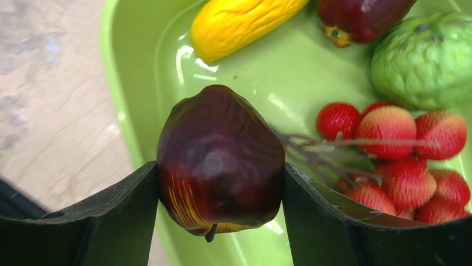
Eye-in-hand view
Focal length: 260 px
[request] Which direction, right or left, gets the red berries over to the green tray near (127, 67)?
[reply] Left.
[request] Are the fingers to the right of the lumpy green ball? True or false?
[reply] False.
[request] Toward the yellow fruit near (254, 12), how far does the green tray near (127, 67) need to go in each camera direction: left/right, up/down, forward/back?
[reply] Right by 9.4 cm / up by 4.4 cm / forward by 1.0 cm.
[request] To reach the dark red fruit near (220, 151), which is stationary, would the purple-brown fruit near (368, 3) move closer to the camera or farther from the camera?
[reply] Closer.
[request] Is it left or right that the purple-brown fruit near (368, 3) needs to move in order to be horizontally centred in the image?
[reply] Left.
[request] The dark red fruit near (220, 151) is the destination. Which way should the purple-brown fruit near (368, 3) be pushed: left or right?
[reply] Left.
[request] Would a 10 cm forward shift leave the gripper's fingertips short of the lumpy green ball? True or false?
[reply] False.
